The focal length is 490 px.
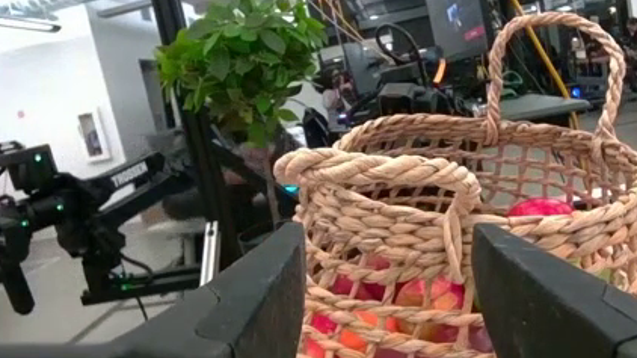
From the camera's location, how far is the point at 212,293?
7.3cm

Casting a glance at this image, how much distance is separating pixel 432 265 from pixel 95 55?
17.993ft

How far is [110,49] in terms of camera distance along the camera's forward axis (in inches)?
200.37

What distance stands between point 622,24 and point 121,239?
565.1 centimetres

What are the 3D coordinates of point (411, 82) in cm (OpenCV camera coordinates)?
(12.7, -13.2, 65.3)

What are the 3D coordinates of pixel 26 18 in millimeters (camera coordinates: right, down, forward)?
(-2828, -1561, 4842)

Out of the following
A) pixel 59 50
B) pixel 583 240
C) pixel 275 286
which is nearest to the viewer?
pixel 275 286

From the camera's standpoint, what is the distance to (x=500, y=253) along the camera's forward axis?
0.292 ft

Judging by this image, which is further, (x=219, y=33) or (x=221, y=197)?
(x=221, y=197)

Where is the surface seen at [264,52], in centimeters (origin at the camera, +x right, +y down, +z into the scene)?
(-6.5, -15.6, 60.0)

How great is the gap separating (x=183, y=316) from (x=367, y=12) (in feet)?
17.715

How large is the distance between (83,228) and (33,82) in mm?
4756

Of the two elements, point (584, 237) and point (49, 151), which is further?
point (49, 151)

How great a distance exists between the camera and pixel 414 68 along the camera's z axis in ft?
2.142

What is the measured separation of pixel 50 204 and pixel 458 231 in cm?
79.6

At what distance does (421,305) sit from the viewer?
0.231 meters

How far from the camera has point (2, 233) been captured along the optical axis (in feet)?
2.334

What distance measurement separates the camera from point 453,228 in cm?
21.0

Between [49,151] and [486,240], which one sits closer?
[486,240]

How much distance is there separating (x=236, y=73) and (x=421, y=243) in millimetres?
443

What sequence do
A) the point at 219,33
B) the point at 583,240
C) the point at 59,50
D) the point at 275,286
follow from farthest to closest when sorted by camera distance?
1. the point at 59,50
2. the point at 219,33
3. the point at 583,240
4. the point at 275,286

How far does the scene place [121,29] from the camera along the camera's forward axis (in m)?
5.158

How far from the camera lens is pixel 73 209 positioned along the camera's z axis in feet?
2.814
